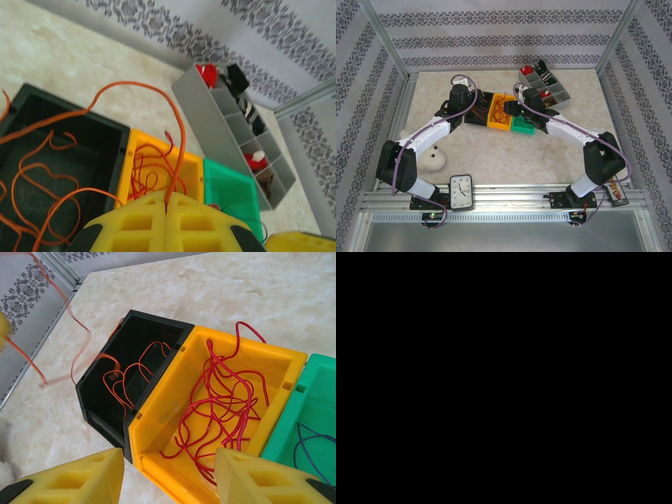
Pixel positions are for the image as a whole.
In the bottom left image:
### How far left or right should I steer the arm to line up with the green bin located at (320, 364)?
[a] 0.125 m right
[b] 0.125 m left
a

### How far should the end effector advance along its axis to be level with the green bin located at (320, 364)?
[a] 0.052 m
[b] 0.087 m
b

